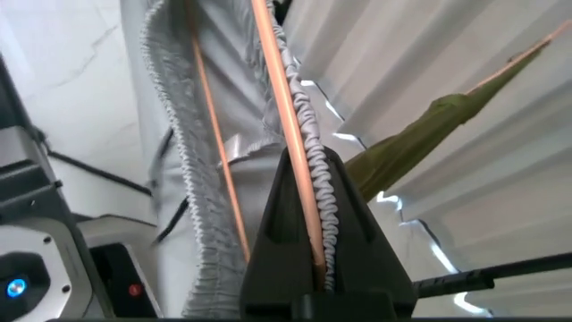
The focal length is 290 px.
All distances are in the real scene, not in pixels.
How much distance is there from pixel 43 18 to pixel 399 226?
1952 mm

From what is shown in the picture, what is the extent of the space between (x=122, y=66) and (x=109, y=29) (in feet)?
0.790

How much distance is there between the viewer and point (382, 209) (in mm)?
1478

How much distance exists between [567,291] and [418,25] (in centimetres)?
114.5

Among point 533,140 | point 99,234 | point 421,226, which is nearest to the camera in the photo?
point 99,234

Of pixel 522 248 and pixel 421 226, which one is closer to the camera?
pixel 522 248

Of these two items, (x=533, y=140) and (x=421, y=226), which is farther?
(x=421, y=226)

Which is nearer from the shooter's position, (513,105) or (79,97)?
(513,105)

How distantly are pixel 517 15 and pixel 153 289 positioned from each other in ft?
4.398

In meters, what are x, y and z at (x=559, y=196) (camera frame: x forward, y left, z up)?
(0.966, -0.939, -0.116)

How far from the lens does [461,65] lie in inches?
42.18

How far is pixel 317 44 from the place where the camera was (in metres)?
1.511

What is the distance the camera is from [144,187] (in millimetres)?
1104

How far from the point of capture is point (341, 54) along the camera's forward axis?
1520 mm

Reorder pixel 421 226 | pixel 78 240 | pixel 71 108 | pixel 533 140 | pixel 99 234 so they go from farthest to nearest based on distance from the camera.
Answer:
pixel 421 226, pixel 71 108, pixel 533 140, pixel 99 234, pixel 78 240

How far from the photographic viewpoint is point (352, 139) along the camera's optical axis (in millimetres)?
1627

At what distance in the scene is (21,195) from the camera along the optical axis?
1.133ft

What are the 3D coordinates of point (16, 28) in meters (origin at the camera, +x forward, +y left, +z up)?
(1.215, 1.141, 0.572)

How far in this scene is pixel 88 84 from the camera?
1.225 m

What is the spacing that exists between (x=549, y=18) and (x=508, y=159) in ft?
1.493

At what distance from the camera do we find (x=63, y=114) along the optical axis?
112.2 cm

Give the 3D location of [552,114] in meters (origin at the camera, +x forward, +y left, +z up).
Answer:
(0.897, -0.849, 0.149)

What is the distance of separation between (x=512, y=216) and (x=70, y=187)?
1.655 metres
